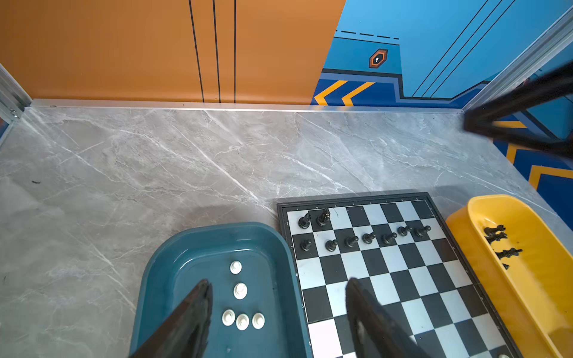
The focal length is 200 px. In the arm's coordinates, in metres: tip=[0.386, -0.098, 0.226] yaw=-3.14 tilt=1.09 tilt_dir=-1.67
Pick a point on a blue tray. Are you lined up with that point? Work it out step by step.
Blue tray: pixel (198, 254)
Going straight down, the gripper lands at: (247, 314)
Gap right in the picture ≈ -0.074 m
Gap up in the picture ≈ 0.066 m
Picture right, in the arm's axes = (cos(yaw), sin(yaw)) = (cos(-3.14), sin(-3.14)) = (-1.000, -0.002)
Picture up, in the arm's axes = (-sin(yaw), cos(yaw)) = (0.002, -1.000)
Move = gap right × picture right + gap up × picture up = -0.074 × (-1.000, -0.002) + 0.066 × (0.002, -1.000) = (0.074, -0.066) m
Target = tip + move = (0.386, -0.098) + (0.074, -0.066) = (0.460, -0.164) m
Length of the move = √(0.074² + (-0.066)²) = 0.099 m
Lined up (within 0.02 m)? 0.099 ≥ 0.02, so no
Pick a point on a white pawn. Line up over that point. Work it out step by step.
White pawn: pixel (257, 318)
Going straight down, the gripper lands at: (247, 314)
Gap right in the picture ≈ 0.013 m
Gap up in the picture ≈ -0.004 m
Picture right, in the arm's axes = (cos(yaw), sin(yaw)) = (cos(-3.14), sin(-3.14)) = (-1.000, -0.002)
Picture up, in the arm's axes = (-sin(yaw), cos(yaw)) = (0.002, -1.000)
Move = gap right × picture right + gap up × picture up = 0.013 × (-1.000, -0.002) + (-0.004) × (0.002, -1.000) = (-0.013, 0.004) m
Target = tip + move = (0.386, -0.098) + (-0.013, 0.004) = (0.373, -0.094) m
Length of the move = √((-0.013)² + 0.004²) = 0.014 m
Already lined up (within 0.02 m)? 0.014 < 0.02, so yes
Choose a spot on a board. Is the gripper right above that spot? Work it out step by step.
Board: pixel (416, 274)
Going straight down, the gripper lands at: (247, 314)
Gap right in the picture ≈ 0.259 m
Gap up in the picture ≈ 0.049 m
Picture right, in the arm's axes = (cos(yaw), sin(yaw)) = (cos(-3.14), sin(-3.14)) = (-1.000, -0.002)
Picture up, in the arm's axes = (-sin(yaw), cos(yaw)) = (0.002, -1.000)
Move = gap right × picture right + gap up × picture up = 0.259 × (-1.000, -0.002) + 0.049 × (0.002, -1.000) = (-0.259, -0.050) m
Target = tip + move = (0.386, -0.098) + (-0.259, -0.050) = (0.127, -0.148) m
Length of the move = √((-0.259)² + (-0.050)²) = 0.264 m
Lined up (within 0.02 m)? 0.264 ≥ 0.02, so no
